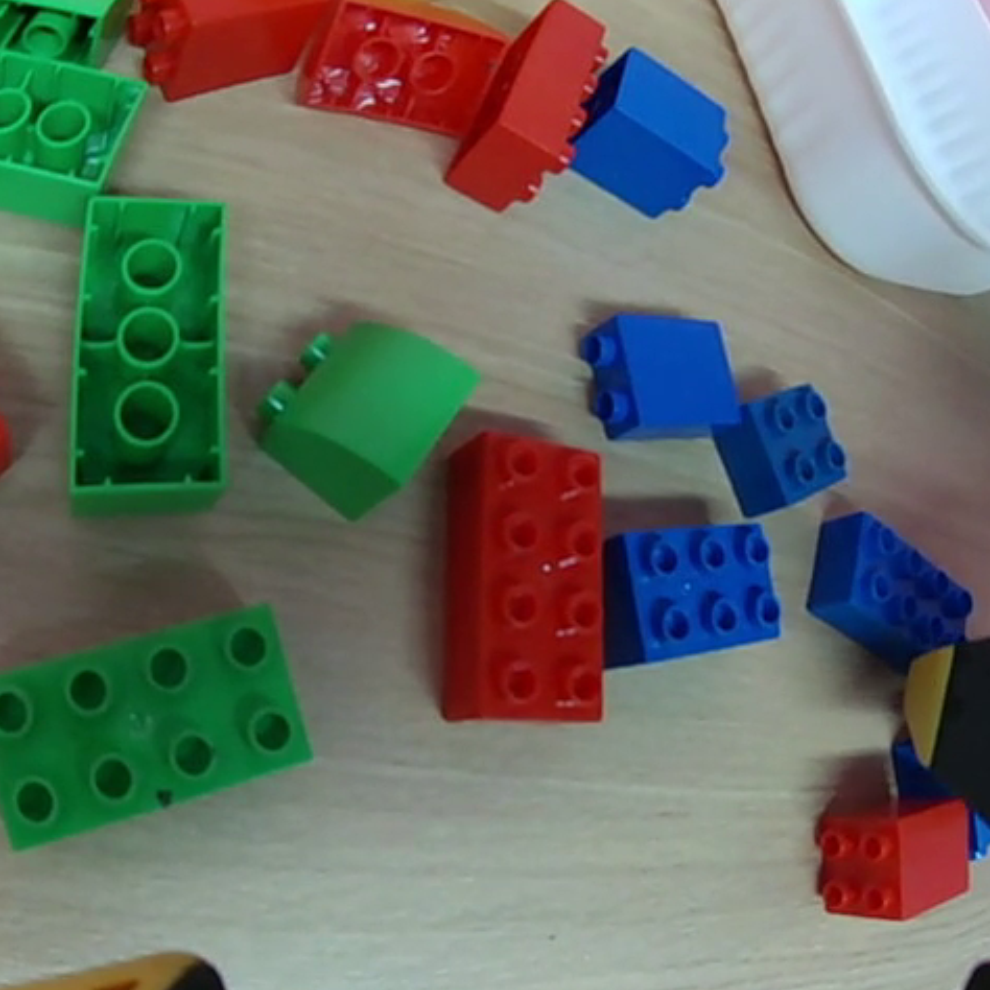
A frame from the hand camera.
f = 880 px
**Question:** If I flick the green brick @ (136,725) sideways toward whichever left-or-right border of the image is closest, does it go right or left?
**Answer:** left

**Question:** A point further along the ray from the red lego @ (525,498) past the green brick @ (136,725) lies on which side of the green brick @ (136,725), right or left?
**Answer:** left

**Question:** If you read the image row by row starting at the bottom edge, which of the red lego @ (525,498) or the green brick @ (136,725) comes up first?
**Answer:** the green brick

